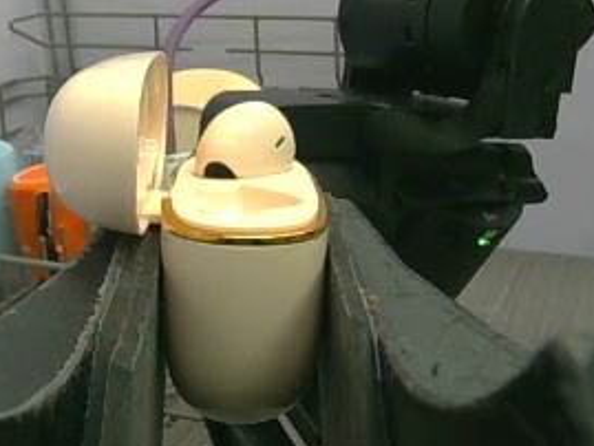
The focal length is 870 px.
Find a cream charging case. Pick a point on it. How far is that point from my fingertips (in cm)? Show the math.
Where the fingertips would meet: pixel (242, 214), depth ≈ 14.9 cm
Cream charging case: pixel (244, 237), depth ≈ 10.3 cm
Ahead = object depth - fingertip depth = 10.3 - 14.9 = -4.6 cm
Right of the fingertips ≈ 0.1 cm
Down from the fingertips ≈ -0.3 cm
Distance = sqrt(ahead^2 + right^2 + down^2) = sqrt((-4.6)^2 + 0.1^2 + (-0.3)^2) = 4.6 cm
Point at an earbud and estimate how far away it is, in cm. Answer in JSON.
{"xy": [248, 142], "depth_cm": 12.7}
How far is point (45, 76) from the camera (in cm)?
106.5
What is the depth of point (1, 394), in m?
0.066
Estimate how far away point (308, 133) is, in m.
0.274
